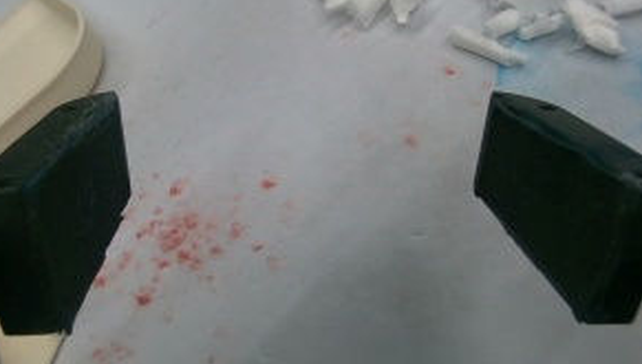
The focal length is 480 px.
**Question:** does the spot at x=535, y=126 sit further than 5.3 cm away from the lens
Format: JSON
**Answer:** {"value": true}

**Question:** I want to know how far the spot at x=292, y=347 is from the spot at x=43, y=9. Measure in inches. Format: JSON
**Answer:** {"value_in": 7.9}

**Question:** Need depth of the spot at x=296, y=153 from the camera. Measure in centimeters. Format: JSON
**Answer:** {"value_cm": 15.2}

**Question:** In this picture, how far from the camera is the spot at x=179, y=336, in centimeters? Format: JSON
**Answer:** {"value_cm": 13.1}

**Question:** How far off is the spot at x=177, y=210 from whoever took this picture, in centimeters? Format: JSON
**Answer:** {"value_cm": 15.1}

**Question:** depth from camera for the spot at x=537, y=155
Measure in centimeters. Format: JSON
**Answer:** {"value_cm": 9.0}

